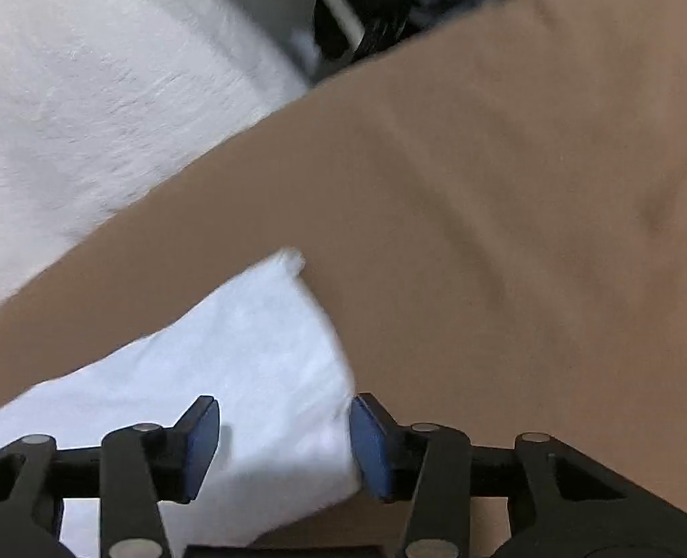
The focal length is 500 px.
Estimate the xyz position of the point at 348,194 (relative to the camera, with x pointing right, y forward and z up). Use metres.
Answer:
(0.003, 0.243, 0.041)

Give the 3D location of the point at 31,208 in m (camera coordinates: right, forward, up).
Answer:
(-0.356, 0.493, 0.086)

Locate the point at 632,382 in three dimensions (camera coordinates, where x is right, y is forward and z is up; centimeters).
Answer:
(9.4, 14.0, -3.1)

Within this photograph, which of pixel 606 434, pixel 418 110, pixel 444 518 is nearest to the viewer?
pixel 444 518

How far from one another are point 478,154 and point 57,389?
25.0cm

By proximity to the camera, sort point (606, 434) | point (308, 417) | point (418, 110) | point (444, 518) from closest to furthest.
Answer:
point (444, 518)
point (606, 434)
point (308, 417)
point (418, 110)

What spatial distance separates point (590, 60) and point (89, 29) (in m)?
0.495

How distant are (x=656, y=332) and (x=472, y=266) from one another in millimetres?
75

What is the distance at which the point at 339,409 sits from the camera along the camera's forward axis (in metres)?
0.174

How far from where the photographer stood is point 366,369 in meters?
0.185

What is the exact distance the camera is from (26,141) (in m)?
0.468

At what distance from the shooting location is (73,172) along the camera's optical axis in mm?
499

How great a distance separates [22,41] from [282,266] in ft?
1.536

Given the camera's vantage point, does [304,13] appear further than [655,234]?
Yes

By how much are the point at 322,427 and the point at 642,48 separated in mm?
248

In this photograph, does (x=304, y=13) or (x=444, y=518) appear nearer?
(x=444, y=518)

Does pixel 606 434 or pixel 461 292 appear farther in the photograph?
pixel 461 292

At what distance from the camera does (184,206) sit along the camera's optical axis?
313mm

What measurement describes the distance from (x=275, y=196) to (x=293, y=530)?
0.568ft

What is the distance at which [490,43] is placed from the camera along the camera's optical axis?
0.863 ft

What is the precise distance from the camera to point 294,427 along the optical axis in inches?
6.75

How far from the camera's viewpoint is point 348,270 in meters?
0.216

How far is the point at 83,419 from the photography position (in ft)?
0.703
